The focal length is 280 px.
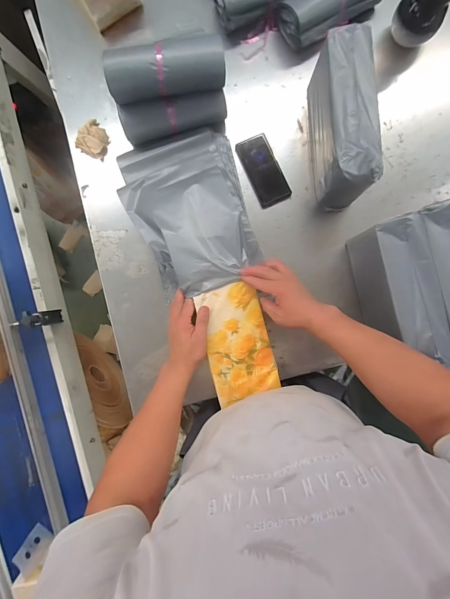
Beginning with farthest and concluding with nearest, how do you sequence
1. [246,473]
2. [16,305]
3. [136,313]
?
[16,305] → [136,313] → [246,473]

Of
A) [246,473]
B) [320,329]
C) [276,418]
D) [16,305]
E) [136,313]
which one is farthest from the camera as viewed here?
[16,305]

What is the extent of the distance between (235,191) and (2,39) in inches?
38.39

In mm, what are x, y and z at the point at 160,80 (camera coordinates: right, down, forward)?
(-130, -439, 559)

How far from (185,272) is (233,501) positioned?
15.42 inches

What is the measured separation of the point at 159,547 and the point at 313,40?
97.8 cm

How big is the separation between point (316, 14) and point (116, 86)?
48.2 cm

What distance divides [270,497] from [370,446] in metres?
0.108

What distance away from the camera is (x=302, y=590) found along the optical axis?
0.175 meters

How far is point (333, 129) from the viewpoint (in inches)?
21.57

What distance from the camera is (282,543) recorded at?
20.7 cm

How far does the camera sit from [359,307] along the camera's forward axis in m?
0.645

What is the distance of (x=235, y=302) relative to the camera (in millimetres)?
568

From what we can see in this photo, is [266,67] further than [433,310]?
Yes

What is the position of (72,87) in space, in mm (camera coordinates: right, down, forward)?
(-372, -518, 681)

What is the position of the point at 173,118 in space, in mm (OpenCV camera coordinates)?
(-115, -409, 629)

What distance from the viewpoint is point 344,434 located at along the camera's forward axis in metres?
0.302

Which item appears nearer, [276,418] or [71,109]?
[276,418]

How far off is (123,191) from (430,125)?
0.756 metres

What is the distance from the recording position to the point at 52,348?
0.830m

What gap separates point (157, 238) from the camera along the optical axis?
58.4 centimetres

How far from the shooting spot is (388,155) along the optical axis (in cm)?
67.6

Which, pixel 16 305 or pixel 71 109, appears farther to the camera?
pixel 16 305
